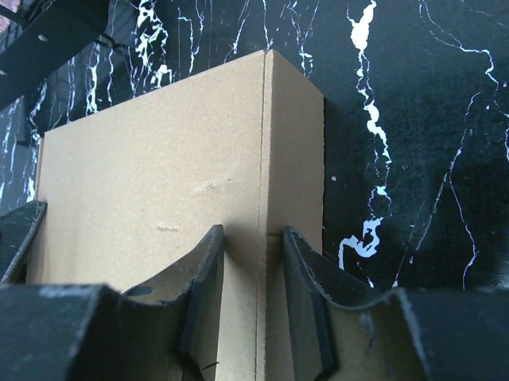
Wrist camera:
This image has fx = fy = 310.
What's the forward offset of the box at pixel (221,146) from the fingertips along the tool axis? 3.8cm.
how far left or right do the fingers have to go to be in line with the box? 1.6cm to the left.
